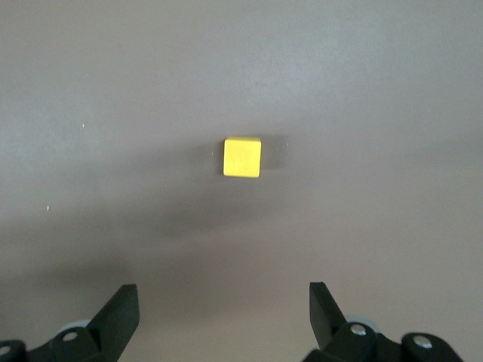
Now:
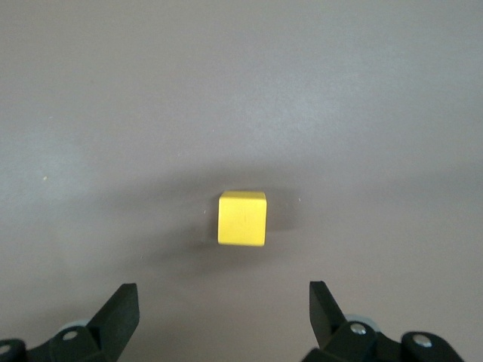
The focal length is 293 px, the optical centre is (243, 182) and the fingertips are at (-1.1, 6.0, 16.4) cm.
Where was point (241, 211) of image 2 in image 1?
[241, 150]
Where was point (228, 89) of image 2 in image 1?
[231, 53]
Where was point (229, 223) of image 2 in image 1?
[232, 159]
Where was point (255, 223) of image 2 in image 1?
[252, 159]
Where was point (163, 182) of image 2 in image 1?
[179, 129]
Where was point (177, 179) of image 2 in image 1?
[190, 126]
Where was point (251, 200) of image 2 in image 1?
[249, 141]
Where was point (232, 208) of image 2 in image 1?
[234, 147]
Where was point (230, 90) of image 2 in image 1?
[233, 54]
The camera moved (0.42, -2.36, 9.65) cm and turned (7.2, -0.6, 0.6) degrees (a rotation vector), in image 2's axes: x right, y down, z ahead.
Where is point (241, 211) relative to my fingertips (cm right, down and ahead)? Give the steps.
Same point in image 1: (241, 150)
Lens distortion: small
Without the rotation = (241, 150) rotated by (-7.2, 0.6, -0.6) degrees = (244, 187)
Shift in y = 187 - 211 = -24 px
Pixels from centre = 187 - 182 = 5 px
Depth = (focal length × move down - pixels from centre × move ahead) / shift = (293 × (-2.36) - 5 × 9.65) / (-24) = (-691.48 - 48.25) / (-24) = -739.73 / (-24) = 30.8 cm
Right of the camera = (x - centre x) × depth / focal length = (241 - 243) × 30.8 / 293 = -0.2 cm
Down from the camera = (y - centre y) × depth / focal length = (211 - 182) × 30.8 / 293 = 3.0 cm
From the fingertips = (right, down, depth) - fingertips = (-0.2, 3.0, 30.8) - (-1.1, 6.0, 16.4) = (0.9, -3.0, 14.4) cm
Between the fingers? no
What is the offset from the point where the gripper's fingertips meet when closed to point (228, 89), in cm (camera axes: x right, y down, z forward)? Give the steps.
Same point in image 1: (231, 53)
Lens distortion: small
Without the rotation = (231, 53) rotated by (-7.2, 0.6, -0.6) degrees = (233, 95)
Shift in y = 95 - 89 = 6 px, too small to triangulate
Depth by eye ≈ 33.8 cm
Right of the camera = (x - centre x) × depth / focal length = (228 - 243) × 33.8 / 293 = -1.7 cm
Down from the camera = (y - centre y) × depth / focal length = (89 - 182) × 33.8 / 293 = -10.7 cm
From the fingertips = (right, down, depth) - fingertips = (-1.7, -10.7, 33.8) - (-1.1, 6.0, 16.4) = (-0.6, -16.7, 17.4) cm
Between the fingers? no
